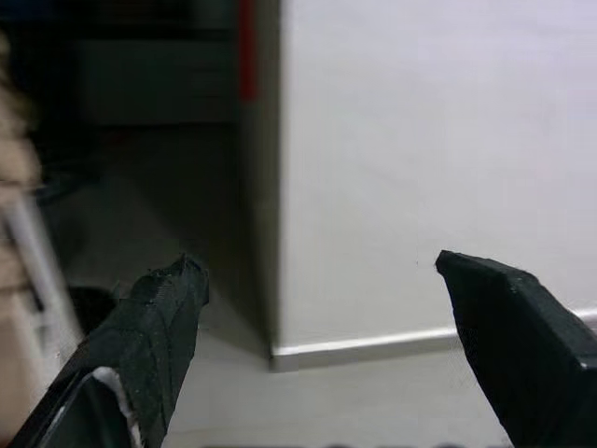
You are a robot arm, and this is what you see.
[request] How far from pixel 320,66 is pixel 277,150 in centimetres? Round it. Format: JSON
[reply] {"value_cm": 17}
[request] How far back from the lens is pixel 517,350 in centimetres? Round it. Format: JSON
[reply] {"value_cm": 7}
[request] What's the distance to pixel 277,150 from the camera position in centimetres? Round it. Format: JSON
[reply] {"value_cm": 72}
[request] Say whether pixel 136,396 is located less than 4 cm from the camera that shot this. Format: JSON
[reply] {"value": false}
[request] From this vantage point, how far off is pixel 454,276 in centimetres? Round it. Format: JSON
[reply] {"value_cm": 10}
[request] How far are pixel 136,396 and pixel 317,195 from each other in centimetres? Round it. Format: JSON
[reply] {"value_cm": 70}
[request] Is it the case that pixel 320,66 is closer to the camera than pixel 339,417? Format: JSON
[reply] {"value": true}
[request] From where this photo was taken, how far away is pixel 317,195 in centimetres? Round it. Format: JSON
[reply] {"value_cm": 75}
